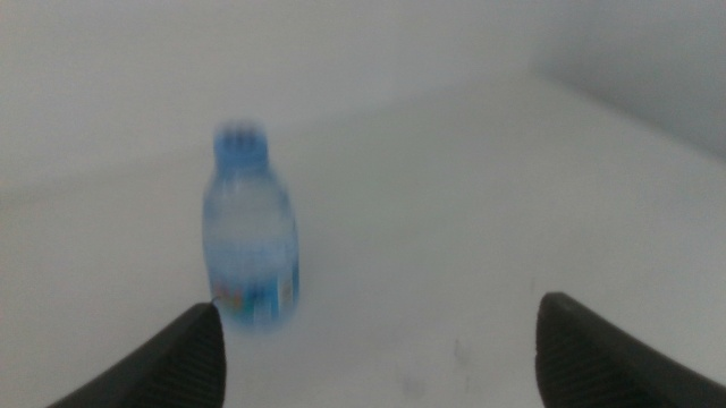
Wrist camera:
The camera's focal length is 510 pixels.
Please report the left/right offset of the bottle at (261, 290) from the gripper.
2.9 in left
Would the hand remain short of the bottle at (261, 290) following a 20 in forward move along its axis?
No
